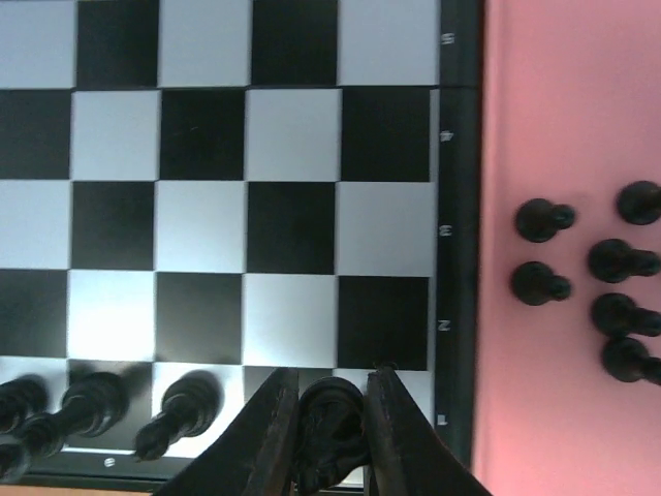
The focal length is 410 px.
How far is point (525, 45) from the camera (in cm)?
14.6
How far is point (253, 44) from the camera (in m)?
0.139
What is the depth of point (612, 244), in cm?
13.9
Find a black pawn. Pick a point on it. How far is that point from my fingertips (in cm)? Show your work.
Where the fingertips would meet: at (335, 390), depth ≈ 9.5 cm
Black pawn: at (535, 284), depth ≈ 13.6 cm
Ahead = object depth - fingertip depth = 13.6 - 9.5 = 4.1 cm
Right of the fingertips ≈ 6.8 cm
Down from the fingertips ≈ -2.1 cm
Straight-line distance = sqrt(ahead^2 + right^2 + down^2) = sqrt(4.1^2 + 6.8^2 + (-2.1)^2) = 8.2 cm
